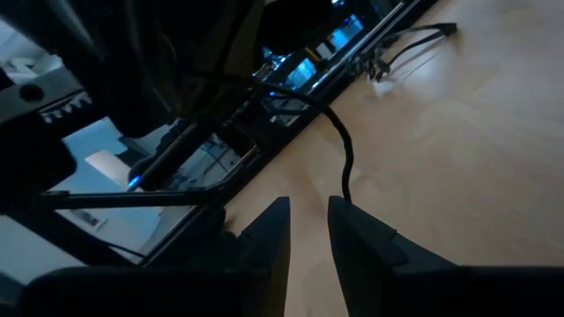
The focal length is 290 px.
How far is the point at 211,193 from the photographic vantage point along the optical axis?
1.557 feet

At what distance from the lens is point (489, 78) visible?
0.208 m

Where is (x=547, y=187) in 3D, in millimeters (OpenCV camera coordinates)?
(116, 12, 126)

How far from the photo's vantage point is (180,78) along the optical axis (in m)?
0.092

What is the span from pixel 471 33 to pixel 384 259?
30.3 centimetres

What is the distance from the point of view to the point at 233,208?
43.4 cm

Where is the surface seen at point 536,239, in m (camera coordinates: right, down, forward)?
(0.102, 0.032, 0.115)

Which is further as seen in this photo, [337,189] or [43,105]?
[337,189]

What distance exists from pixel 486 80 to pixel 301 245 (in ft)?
0.617

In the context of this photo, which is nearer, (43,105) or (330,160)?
(43,105)

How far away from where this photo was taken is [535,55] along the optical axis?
190mm

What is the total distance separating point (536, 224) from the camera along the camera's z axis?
119 millimetres

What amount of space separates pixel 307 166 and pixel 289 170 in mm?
44

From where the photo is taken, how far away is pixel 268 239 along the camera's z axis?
7.0 centimetres

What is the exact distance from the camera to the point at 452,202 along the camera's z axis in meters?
0.157

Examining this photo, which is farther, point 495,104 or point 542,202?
point 495,104

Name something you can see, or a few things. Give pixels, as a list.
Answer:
- cord (349, 151)

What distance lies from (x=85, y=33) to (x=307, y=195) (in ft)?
0.749
